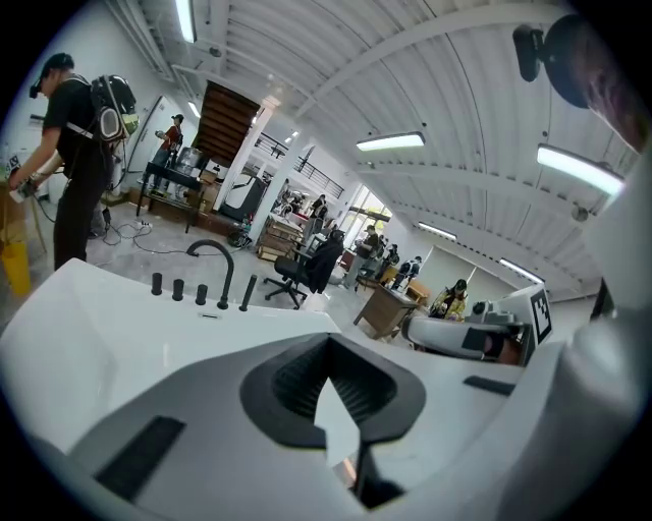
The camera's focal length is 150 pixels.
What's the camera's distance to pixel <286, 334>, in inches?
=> Roughly 27.3 in from the viewpoint.
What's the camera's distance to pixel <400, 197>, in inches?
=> Roughly 137.3 in from the viewpoint.
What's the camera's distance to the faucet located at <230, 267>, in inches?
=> Roughly 21.3 in from the viewpoint.
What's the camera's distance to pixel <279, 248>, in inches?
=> Roughly 102.1 in from the viewpoint.
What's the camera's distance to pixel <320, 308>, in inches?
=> Roughly 76.9 in from the viewpoint.
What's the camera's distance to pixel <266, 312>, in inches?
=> Roughly 27.6 in from the viewpoint.
